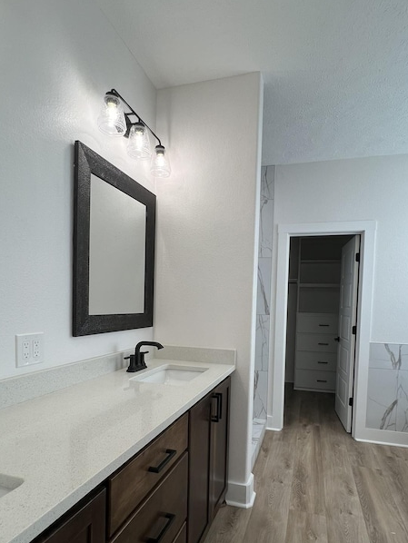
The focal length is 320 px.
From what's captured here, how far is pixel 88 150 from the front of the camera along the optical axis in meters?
1.54

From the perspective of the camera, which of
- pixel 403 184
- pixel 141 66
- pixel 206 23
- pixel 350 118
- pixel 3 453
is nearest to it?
pixel 3 453

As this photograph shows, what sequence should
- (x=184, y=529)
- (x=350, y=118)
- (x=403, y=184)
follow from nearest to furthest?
(x=184, y=529) < (x=350, y=118) < (x=403, y=184)

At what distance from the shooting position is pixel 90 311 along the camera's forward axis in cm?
150

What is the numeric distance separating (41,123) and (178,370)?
1300 millimetres

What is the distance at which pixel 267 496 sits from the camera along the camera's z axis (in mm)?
1850

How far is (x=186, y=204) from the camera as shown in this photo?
207cm

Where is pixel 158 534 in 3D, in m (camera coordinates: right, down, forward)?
(-0.15, 0.84, 0.91)

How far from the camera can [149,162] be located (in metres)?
2.04

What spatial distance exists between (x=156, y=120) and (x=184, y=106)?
20 cm

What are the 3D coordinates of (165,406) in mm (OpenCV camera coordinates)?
(-130, 472, 1055)

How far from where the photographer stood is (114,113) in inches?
62.8

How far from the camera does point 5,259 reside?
1.14 metres

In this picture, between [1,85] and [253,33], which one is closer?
[1,85]

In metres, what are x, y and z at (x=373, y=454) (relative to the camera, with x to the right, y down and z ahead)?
(1.45, 1.57, 2.44)

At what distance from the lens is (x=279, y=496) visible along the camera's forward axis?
72.8 inches

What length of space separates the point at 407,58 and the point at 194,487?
7.98 feet

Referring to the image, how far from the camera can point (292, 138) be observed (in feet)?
9.13

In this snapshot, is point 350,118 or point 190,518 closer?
point 190,518

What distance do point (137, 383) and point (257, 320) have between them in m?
1.99

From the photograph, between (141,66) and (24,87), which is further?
(141,66)

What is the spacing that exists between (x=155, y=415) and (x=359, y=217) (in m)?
2.74

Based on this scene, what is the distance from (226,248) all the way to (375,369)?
1960 mm
